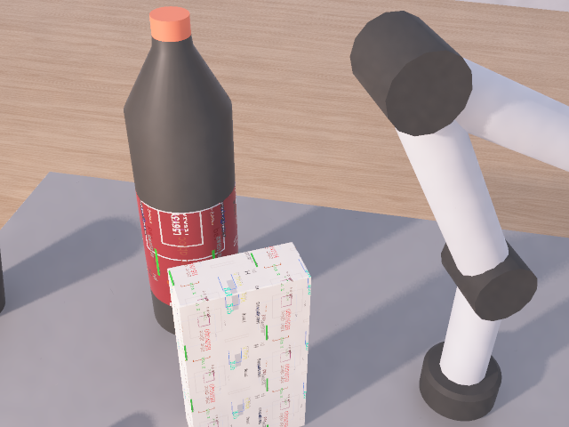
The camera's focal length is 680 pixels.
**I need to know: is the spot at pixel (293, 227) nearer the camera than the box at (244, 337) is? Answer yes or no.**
No.

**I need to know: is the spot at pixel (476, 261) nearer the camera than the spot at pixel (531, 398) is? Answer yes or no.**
Yes.

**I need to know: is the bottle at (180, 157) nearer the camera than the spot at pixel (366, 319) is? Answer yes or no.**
Yes.

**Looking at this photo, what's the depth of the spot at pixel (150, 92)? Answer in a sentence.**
From the look of it, the spot at pixel (150, 92) is 21.0in from the camera.

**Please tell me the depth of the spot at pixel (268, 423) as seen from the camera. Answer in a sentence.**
The camera is separated from the spot at pixel (268, 423) by 22.8in.

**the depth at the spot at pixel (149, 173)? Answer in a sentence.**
The scene depth at the spot at pixel (149, 173) is 22.3in.

